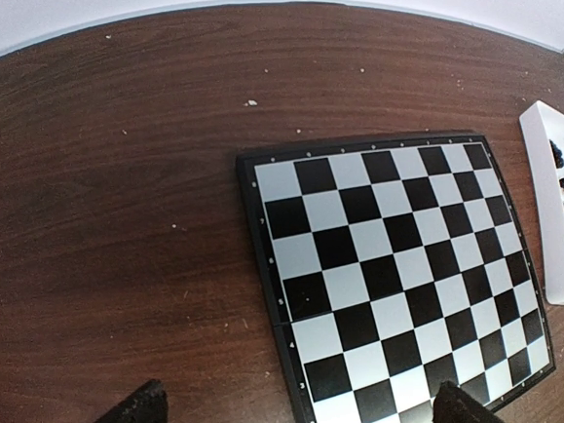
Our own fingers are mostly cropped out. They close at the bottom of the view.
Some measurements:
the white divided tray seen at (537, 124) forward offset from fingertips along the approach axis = 0.31 m
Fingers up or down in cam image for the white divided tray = up
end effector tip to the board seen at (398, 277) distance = 0.19 m
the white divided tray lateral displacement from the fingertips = 0.31 m right
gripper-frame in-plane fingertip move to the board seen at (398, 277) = 0.08 m right / 0.05 m down
